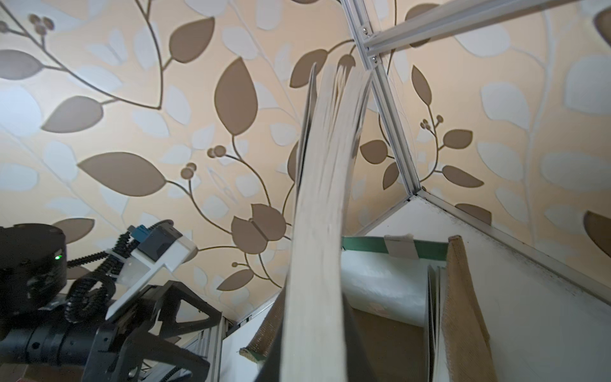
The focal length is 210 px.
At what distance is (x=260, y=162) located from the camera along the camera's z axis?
1.843 feet

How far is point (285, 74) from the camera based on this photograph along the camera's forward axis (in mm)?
511

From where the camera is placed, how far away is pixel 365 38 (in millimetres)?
506

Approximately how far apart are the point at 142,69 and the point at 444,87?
23.52 inches

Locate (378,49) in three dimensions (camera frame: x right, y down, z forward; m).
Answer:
(0.151, -0.285, 0.476)

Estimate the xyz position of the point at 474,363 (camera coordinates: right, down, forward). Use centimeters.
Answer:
(15.6, 15.7, 20.4)

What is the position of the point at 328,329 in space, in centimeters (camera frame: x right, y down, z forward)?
(0.6, 4.1, 6.6)

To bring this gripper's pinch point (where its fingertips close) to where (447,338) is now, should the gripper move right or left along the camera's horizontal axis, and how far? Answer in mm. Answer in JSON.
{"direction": "right", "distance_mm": 121}

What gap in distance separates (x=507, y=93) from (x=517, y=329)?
0.34m

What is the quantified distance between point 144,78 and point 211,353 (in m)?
0.68

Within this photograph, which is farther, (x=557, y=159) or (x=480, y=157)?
(x=480, y=157)

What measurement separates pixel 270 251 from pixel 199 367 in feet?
1.45

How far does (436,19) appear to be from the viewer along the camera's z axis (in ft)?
1.07

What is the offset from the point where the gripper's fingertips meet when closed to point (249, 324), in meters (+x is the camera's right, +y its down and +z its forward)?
(-0.180, 0.329, 0.538)

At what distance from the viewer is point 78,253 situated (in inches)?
20.03

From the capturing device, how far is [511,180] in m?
0.38

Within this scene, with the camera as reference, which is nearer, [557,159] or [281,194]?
[557,159]

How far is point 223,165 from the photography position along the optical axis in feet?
1.76

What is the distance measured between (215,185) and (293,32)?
38.8 centimetres

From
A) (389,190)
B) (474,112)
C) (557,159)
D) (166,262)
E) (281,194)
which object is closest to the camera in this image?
(166,262)

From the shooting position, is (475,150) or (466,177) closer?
(475,150)

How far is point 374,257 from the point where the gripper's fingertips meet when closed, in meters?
0.24

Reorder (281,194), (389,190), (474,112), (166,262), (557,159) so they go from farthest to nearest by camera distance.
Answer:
(389,190), (281,194), (474,112), (557,159), (166,262)

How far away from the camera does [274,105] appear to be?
526mm

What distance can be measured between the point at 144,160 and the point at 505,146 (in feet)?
2.35

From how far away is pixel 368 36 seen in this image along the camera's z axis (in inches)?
19.68

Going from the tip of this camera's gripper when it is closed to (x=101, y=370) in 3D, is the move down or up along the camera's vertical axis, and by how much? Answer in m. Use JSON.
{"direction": "down", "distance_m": 0.106}
